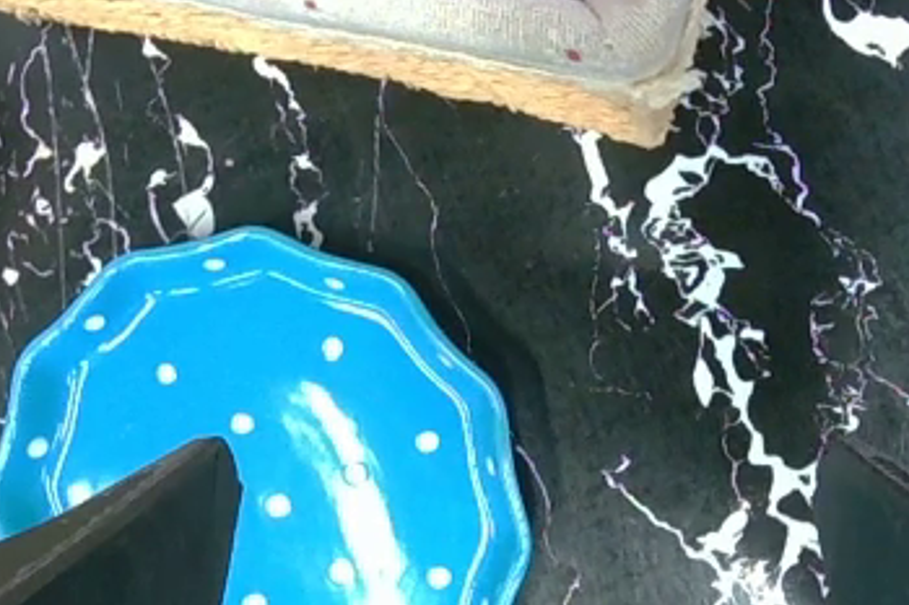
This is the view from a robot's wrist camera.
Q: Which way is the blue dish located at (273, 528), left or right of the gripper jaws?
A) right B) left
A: B) left
